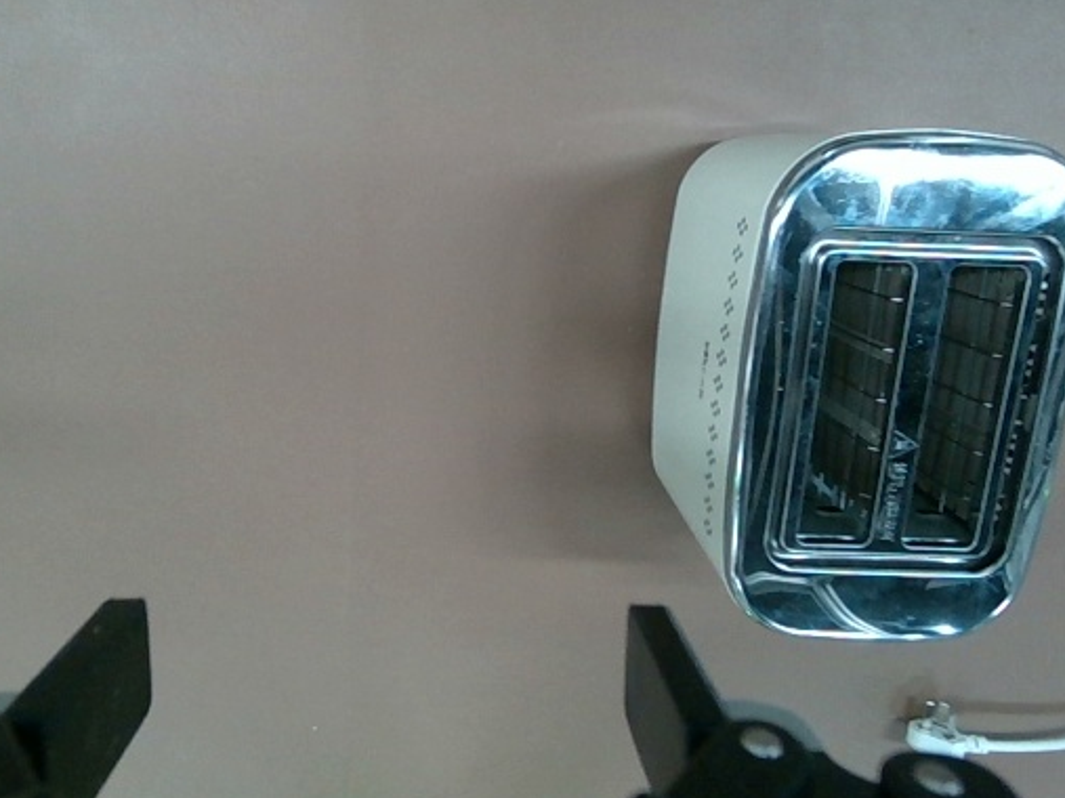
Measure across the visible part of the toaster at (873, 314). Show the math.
Real span ≈ 24.6 cm
Opposite edges: (833, 636), (896, 133)
Apparent span = √((896 − 833)² + (636 − 133)²) = 507 px
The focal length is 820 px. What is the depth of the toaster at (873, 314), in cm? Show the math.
Distance = focal length × real span / apparent span = 820 × 24.6 / 507 = 39.8 cm
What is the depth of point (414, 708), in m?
0.616
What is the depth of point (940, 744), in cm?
60.5
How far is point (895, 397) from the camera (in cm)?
37.7
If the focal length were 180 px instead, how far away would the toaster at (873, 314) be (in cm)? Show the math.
Distance = focal length × real span / apparent span = 180 × 24.6 / 507 = 8.7 cm
